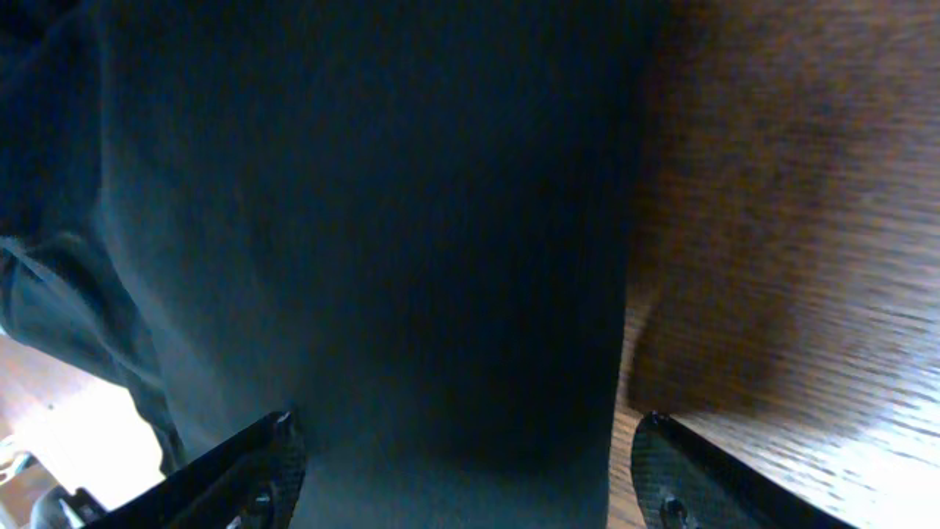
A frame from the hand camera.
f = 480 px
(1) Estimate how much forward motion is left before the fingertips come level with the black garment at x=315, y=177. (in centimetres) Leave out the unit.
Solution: 3.8
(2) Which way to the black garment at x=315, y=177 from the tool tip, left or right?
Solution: left
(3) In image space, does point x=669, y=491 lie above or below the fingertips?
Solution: below
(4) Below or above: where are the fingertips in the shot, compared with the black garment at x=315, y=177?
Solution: below
